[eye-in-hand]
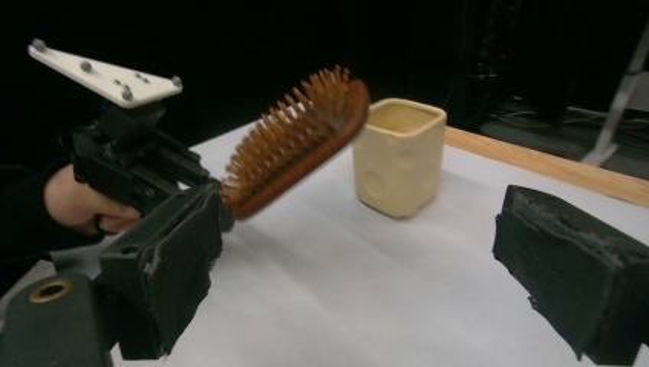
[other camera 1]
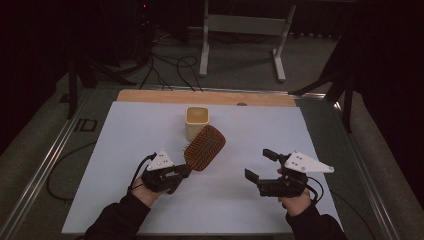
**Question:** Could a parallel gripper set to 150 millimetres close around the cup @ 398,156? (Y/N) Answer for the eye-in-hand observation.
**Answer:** Y

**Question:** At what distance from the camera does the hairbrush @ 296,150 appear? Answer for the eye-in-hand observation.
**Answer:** ~202 millimetres

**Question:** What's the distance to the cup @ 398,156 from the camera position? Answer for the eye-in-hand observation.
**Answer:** ~326 millimetres

